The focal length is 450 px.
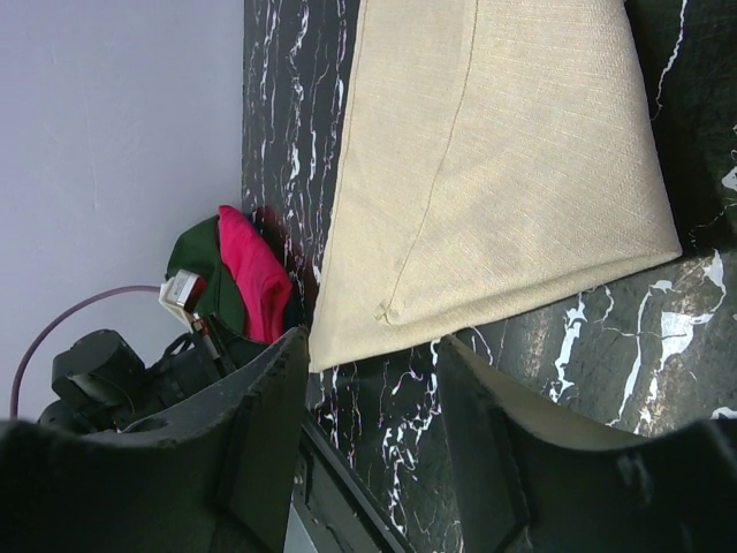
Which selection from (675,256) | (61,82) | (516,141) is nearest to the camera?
(675,256)

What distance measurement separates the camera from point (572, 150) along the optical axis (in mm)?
207

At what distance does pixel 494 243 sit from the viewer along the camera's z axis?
0.252 meters

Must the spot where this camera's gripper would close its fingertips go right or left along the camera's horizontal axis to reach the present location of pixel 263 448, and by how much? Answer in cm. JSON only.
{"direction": "left", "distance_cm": 2.1}

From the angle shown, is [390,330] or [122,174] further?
[122,174]

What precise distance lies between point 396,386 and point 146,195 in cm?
57.7

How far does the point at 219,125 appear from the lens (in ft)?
2.485

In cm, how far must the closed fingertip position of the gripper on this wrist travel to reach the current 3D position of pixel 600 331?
13.0

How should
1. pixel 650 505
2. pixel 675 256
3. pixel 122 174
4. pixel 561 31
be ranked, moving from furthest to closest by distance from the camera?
pixel 122 174 > pixel 561 31 > pixel 675 256 > pixel 650 505

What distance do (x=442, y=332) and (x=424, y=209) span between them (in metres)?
0.089

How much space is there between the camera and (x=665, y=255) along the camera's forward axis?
168mm

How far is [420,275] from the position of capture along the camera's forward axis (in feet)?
1.044

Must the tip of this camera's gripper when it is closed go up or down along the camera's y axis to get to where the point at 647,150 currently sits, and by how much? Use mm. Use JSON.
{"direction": "up", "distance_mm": 70}

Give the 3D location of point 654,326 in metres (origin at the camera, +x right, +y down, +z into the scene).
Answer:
(0.122, 0.020, 0.194)

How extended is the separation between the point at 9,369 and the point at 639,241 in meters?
0.886

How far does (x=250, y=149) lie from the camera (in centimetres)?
68.9

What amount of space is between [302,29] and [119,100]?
357 millimetres

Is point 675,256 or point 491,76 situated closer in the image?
point 675,256

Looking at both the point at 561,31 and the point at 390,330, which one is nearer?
the point at 561,31

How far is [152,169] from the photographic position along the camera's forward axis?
2.389ft

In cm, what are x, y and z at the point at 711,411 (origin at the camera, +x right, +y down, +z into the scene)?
(13.5, 5.2, 17.8)

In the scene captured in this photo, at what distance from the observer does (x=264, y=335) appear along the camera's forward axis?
58.5 centimetres

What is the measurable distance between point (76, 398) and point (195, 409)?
0.433 meters

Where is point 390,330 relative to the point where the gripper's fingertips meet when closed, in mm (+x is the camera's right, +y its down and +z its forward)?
(16, 20, 214)

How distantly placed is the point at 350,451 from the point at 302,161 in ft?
1.053

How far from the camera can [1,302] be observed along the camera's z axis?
2.232ft

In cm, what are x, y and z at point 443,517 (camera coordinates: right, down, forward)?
(5.3, 17.6, 33.4)
